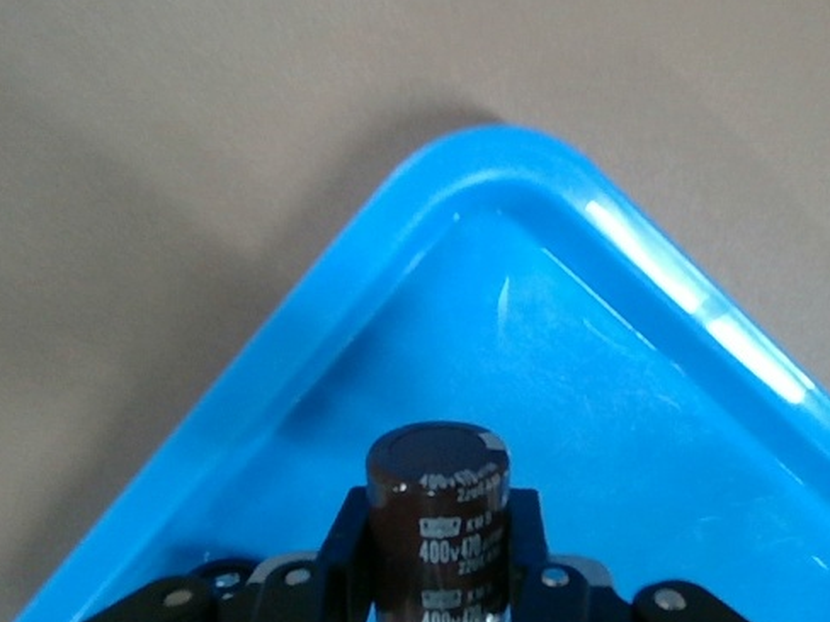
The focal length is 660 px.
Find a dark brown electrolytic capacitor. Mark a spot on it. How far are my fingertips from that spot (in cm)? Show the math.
Where the fingertips would meet: pixel (442, 550), depth: about 16.4 cm
Dark brown electrolytic capacitor: pixel (439, 549), depth: about 12.4 cm
Forward = object depth - fingertip depth = 12.4 - 16.4 = -4.0 cm
Right of the fingertips: about 0.2 cm
Down from the fingertips: about -1.5 cm
Total distance = sqrt(forward^2 + right^2 + down^2) = sqrt((-4.0)^2 + 0.2^2 + (-1.5)^2) = 4.3 cm
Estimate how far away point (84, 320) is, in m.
0.191
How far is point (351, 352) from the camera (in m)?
0.201
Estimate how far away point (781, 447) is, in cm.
22.1
